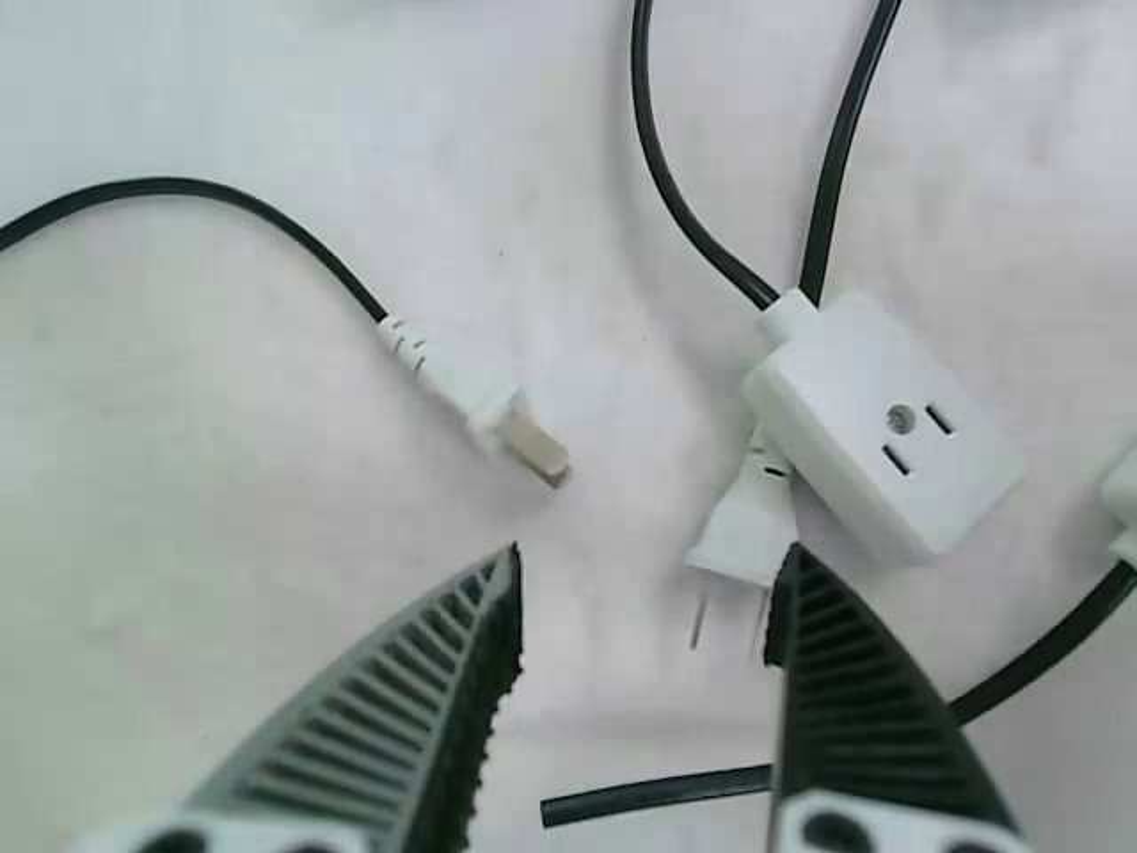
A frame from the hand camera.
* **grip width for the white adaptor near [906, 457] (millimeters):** 33
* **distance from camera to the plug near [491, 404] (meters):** 0.161
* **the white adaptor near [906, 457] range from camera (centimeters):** 14.7
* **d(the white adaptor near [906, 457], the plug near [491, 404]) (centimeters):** 7.9
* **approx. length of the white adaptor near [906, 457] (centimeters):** 5.5
